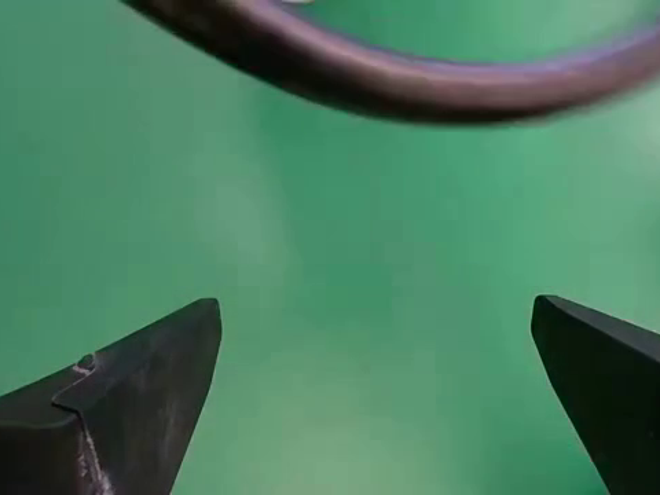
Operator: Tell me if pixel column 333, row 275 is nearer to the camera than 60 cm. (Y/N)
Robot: Y
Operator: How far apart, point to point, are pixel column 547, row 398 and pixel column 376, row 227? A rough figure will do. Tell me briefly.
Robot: The 3D distance between pixel column 547, row 398 and pixel column 376, row 227 comes to 14 cm.
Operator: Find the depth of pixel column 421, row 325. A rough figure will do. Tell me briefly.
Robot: From the viewpoint of this photo, pixel column 421, row 325 is 24 cm away.
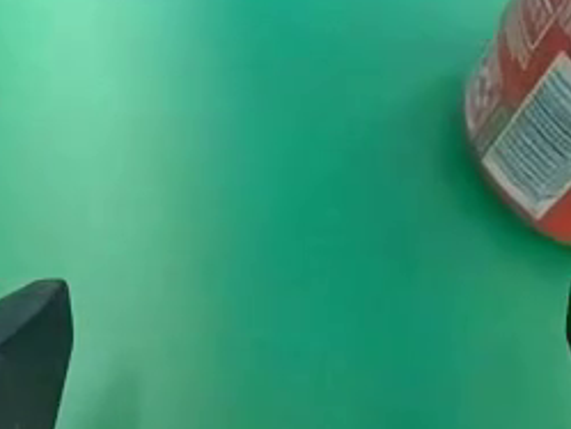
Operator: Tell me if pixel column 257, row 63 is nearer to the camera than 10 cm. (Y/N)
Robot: N
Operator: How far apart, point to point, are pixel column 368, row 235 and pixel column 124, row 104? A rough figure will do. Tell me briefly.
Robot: The 3D distance between pixel column 368, row 235 and pixel column 124, row 104 comes to 7 cm.
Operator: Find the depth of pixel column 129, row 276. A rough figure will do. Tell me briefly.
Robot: From the viewpoint of this photo, pixel column 129, row 276 is 16 cm away.
